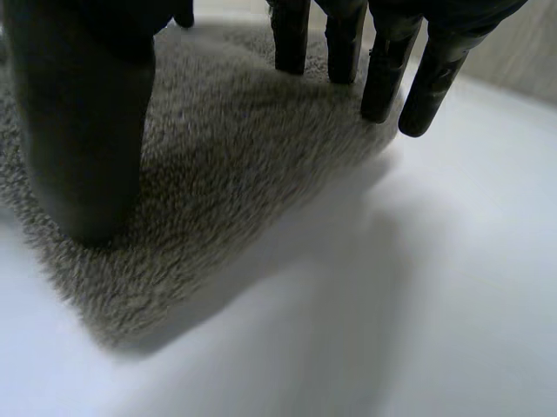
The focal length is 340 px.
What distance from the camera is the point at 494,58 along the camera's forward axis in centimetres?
56.1

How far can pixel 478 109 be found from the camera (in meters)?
0.436

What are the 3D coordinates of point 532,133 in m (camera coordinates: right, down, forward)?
(0.298, -0.084, 0.394)

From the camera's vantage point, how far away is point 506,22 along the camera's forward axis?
0.534m

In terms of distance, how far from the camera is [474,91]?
1.639 ft

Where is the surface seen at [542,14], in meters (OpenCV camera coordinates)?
(0.394, -0.283, 0.502)

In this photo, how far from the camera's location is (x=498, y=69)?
56.2 cm

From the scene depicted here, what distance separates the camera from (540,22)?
0.507 m

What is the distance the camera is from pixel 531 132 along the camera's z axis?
0.396 m

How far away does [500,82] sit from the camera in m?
0.564

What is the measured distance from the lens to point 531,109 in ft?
1.537

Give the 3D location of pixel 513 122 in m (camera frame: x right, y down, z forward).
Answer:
(0.291, -0.103, 0.416)
